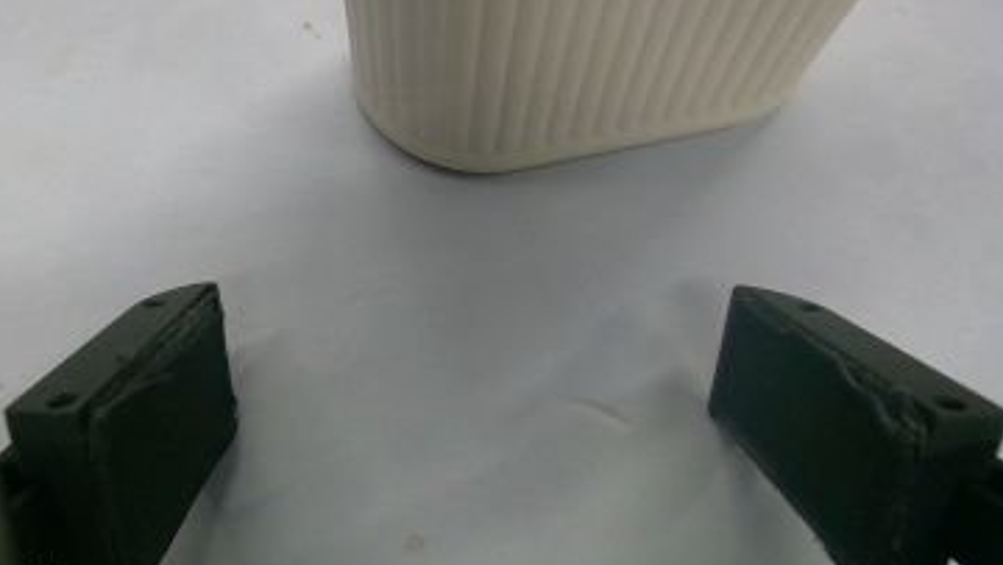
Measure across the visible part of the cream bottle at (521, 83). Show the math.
Actual size ≈ 8.8 cm
Edges: (355, 83), (795, 83)
Size in pixels = 795 - 355 = 440 px
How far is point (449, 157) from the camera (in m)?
0.12
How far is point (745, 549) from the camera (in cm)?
9.3
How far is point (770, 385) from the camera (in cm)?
8.0
